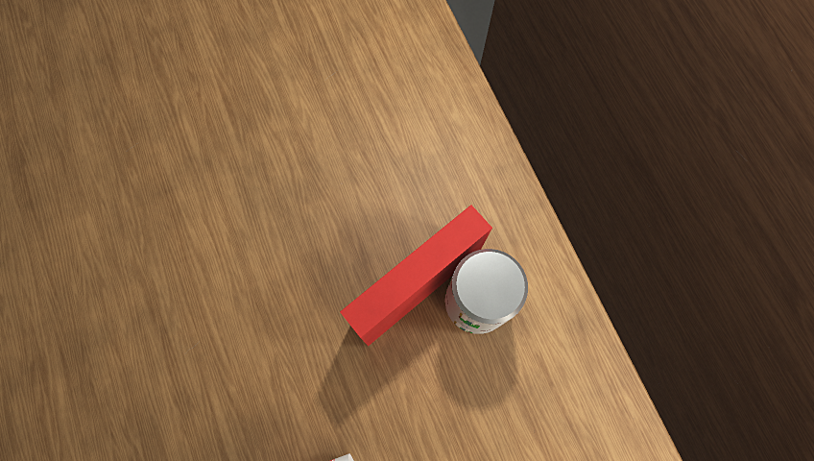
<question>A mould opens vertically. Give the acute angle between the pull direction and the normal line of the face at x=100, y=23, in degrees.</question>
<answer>0</answer>
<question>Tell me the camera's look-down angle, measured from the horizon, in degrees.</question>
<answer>74</answer>
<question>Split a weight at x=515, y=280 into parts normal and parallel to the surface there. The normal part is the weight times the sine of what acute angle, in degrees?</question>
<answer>90</answer>
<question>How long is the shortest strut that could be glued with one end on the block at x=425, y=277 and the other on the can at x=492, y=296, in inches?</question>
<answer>0.2</answer>
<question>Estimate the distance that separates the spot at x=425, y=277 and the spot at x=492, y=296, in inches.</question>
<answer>2.6</answer>
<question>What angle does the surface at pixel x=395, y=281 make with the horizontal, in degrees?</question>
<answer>0</answer>
